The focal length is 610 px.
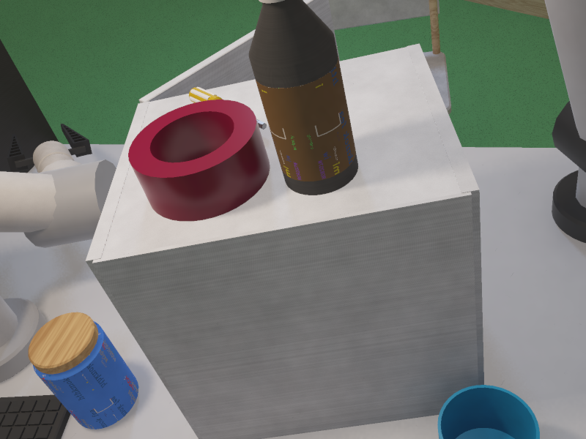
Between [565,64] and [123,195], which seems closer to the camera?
[123,195]

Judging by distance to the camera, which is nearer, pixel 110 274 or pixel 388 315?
pixel 110 274

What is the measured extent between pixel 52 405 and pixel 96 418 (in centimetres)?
8.2

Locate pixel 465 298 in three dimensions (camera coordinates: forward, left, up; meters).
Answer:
(0.540, -0.154, -0.070)

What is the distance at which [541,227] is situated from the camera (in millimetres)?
838

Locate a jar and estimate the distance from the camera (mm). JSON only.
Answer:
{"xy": [83, 370], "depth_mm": 680}

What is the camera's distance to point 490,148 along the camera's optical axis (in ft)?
3.249

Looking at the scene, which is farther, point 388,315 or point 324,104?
point 388,315

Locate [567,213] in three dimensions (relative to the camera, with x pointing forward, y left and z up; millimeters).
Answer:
(799, -362, 8)

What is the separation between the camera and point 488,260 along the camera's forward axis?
0.815 m

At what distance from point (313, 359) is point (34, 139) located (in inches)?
36.92

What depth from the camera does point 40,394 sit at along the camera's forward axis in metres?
0.812

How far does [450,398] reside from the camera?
1.935 feet

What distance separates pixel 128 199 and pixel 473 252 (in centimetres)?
31.1

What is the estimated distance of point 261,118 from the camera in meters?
0.615

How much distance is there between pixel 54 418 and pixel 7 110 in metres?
0.705

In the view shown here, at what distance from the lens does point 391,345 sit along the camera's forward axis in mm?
583

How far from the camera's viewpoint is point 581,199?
2.622 feet
